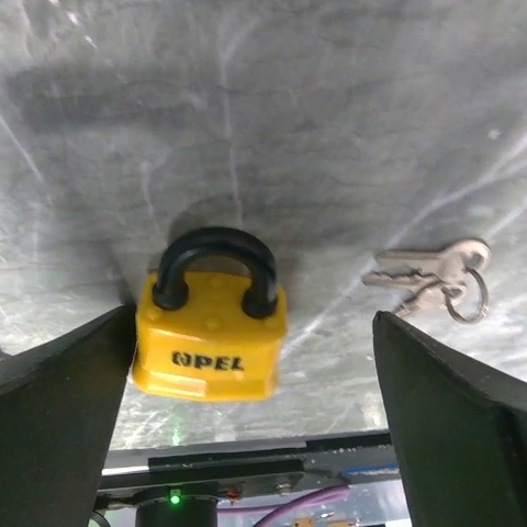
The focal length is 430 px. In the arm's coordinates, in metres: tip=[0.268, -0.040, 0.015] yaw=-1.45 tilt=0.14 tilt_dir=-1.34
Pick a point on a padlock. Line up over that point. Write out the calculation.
Padlock: pixel (211, 328)
Spot straight below the gripper: (254, 317)
Error right in the image: about -0.014 m
Error up in the image: about 0.018 m (measured parallel to the ground, though from here the point appears below the landing spot)
Image right, in the arm's axes = (cos(yaw), sin(yaw)) = (cos(-1.45), sin(-1.45)) = (0.121, -0.993)
Image up, in the arm's axes = (-sin(yaw), cos(yaw)) = (0.993, 0.121)
Move = error right * image right + error up * image up = -0.014 * (0.121, -0.993) + 0.018 * (0.993, 0.121) = (0.016, 0.016) m
Target = tip + move = (0.268, -0.040) + (0.016, 0.016) = (0.284, -0.024) m
Distance to move = sqrt(0.016^2 + 0.016^2) = 0.023 m
Lined up before moving (within 0.02 m)? 0.023 >= 0.02, so no
